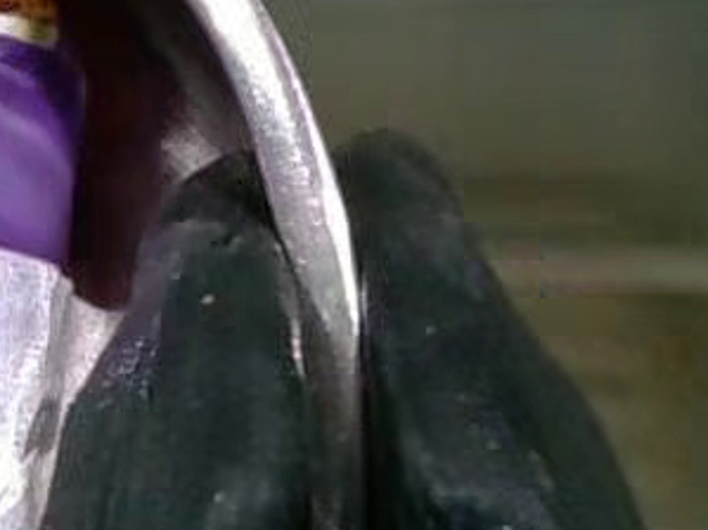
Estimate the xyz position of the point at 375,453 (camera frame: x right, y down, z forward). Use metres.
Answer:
(0.001, 0.012, 0.066)

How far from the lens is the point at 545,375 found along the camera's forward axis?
67 millimetres

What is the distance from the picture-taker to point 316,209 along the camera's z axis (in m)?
0.075

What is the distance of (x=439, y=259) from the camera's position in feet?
0.233

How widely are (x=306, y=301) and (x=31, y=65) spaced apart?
0.175 feet

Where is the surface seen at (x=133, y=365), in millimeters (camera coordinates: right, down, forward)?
(-16, 7, 67)

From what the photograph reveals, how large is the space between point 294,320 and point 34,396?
3.7 centimetres

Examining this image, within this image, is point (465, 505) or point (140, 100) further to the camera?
point (140, 100)

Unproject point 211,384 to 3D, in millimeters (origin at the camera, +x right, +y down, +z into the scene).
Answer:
(-9, 8, 62)

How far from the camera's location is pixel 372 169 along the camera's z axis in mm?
83

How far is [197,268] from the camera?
0.072 meters

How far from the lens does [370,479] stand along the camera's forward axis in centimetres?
6.7

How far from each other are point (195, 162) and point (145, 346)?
47 mm

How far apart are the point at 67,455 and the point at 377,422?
0.023m

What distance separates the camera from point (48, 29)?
108mm

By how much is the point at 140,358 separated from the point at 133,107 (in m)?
0.055

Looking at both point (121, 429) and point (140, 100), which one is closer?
point (121, 429)

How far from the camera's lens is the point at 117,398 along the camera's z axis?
0.215 ft

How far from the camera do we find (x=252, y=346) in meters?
0.064
